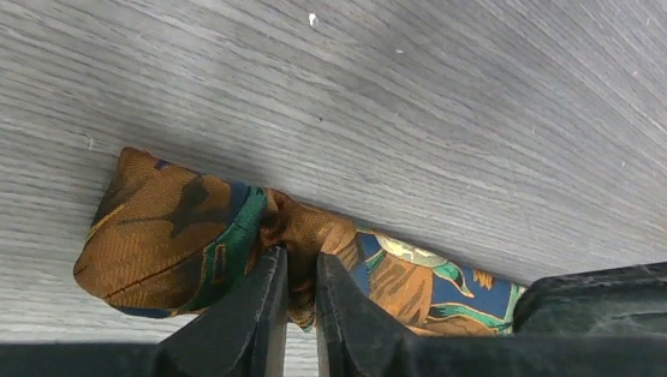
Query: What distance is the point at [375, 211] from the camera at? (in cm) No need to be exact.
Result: about 20 centimeters
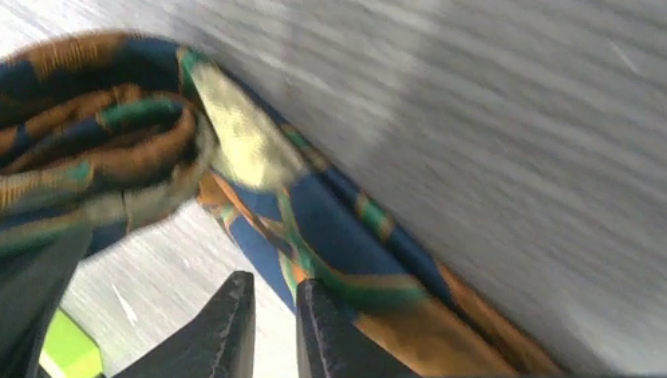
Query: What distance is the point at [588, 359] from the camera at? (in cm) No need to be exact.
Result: about 12 centimeters
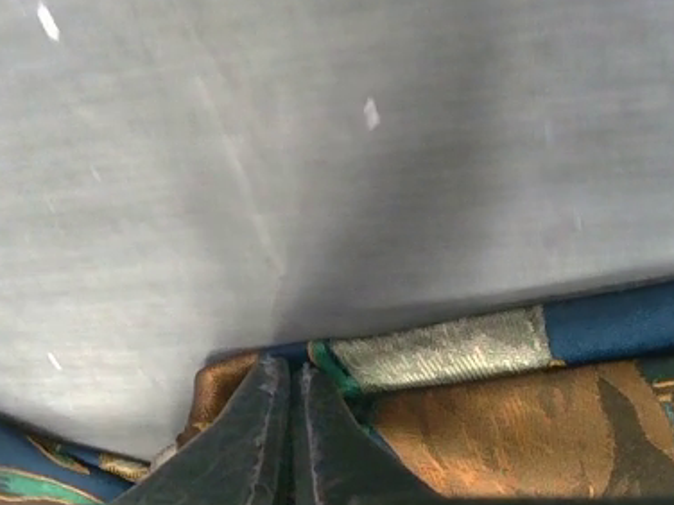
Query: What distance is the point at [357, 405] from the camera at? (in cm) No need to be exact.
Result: about 14 centimeters
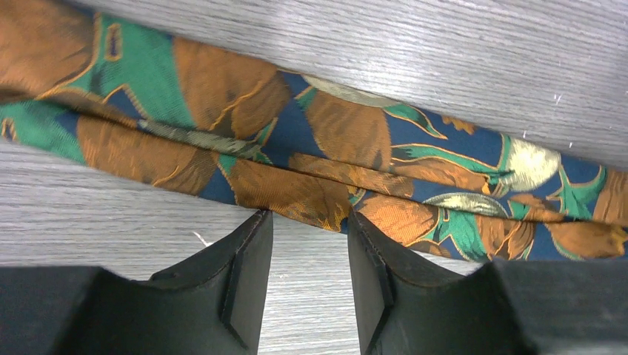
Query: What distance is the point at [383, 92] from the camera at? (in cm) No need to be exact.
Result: about 14 centimeters
